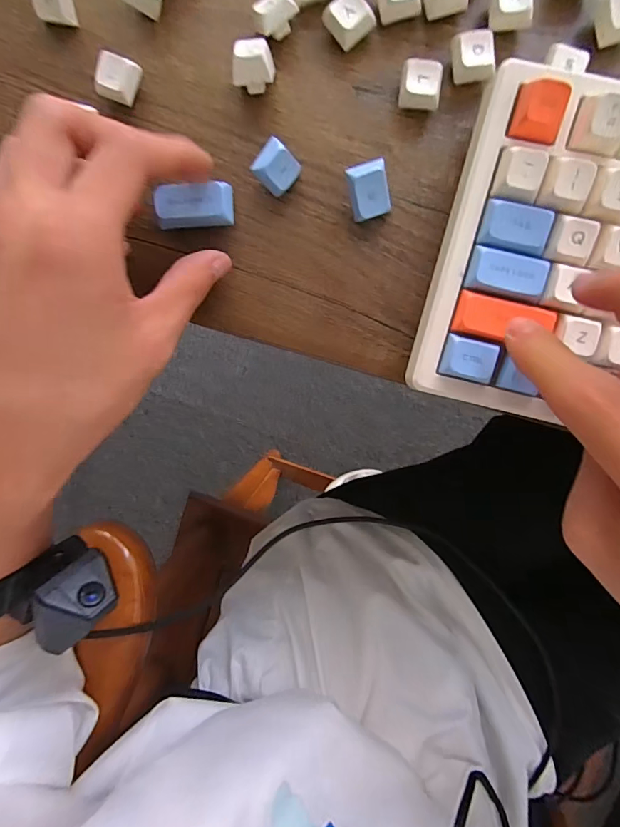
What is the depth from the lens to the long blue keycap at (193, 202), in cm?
20.3
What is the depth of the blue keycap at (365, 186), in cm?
19.5
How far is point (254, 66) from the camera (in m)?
0.186
